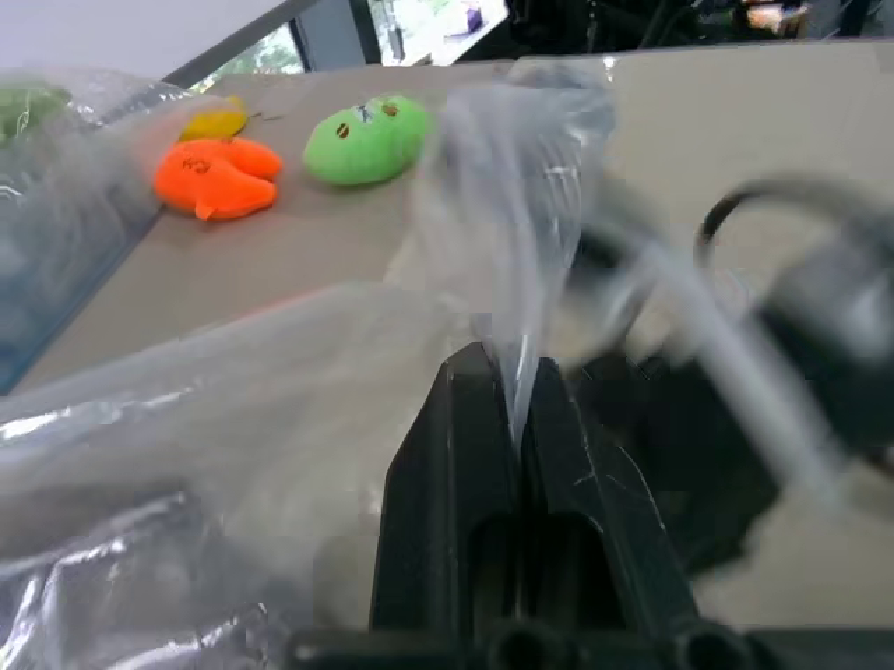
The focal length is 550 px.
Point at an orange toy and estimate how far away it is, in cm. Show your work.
Location: (210, 177)
Edges: (154, 182), (272, 177)
Size in the image = sqrt((272 - 154)^2 + (182 - 177)^2) = 118 px
Real size ≈ 8.9 cm
Depth = focal length * real size / size in the image = 550 * 8.9 / 118 = 41.5 cm
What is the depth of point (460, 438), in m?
0.066
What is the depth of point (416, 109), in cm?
40.5
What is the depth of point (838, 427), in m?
0.121
